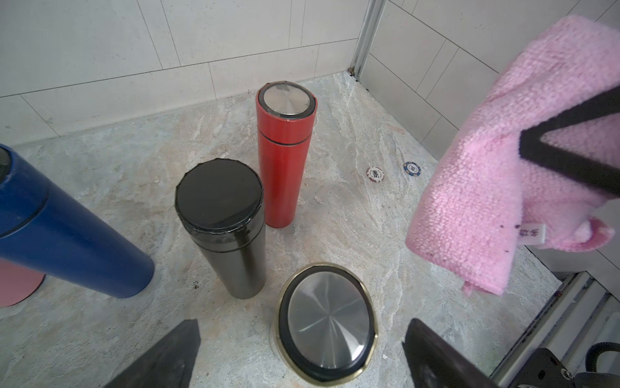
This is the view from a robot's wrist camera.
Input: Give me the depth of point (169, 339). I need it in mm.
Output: Approx. 79 mm.
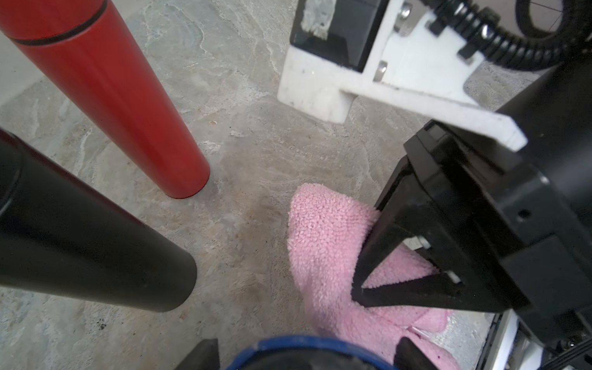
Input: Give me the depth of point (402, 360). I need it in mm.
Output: Approx. 82 mm.
